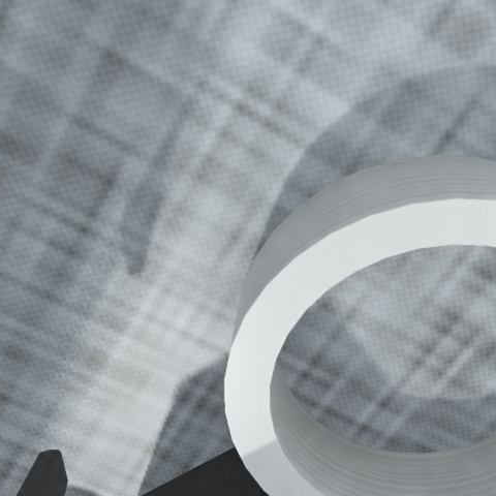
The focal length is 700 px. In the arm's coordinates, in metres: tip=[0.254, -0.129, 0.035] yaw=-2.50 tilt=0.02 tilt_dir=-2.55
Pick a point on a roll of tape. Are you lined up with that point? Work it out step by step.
Roll of tape: at (433, 215)
Spot straight below the gripper: (289, 353)
Error right in the image ≈ 0.030 m
Error up in the image ≈ 0.048 m
Image right, in the arm's axes = (cos(yaw), sin(yaw)) = (cos(-2.50), sin(-2.50)) = (-0.801, -0.598)
Image up, in the arm's axes = (-sin(yaw), cos(yaw)) = (0.598, -0.801)
Move = error right × image right + error up × image up = 0.030 × (-0.801, -0.598) + 0.048 × (0.598, -0.801) = (0.005, -0.056) m
Goal = tip + move = (0.254, -0.129) + (0.005, -0.056) = (0.259, -0.185) m
Distance to move = √(0.005² + (-0.056)²) = 0.056 m
Lined up (within 0.02 m)? 0.056 ≥ 0.02, so no
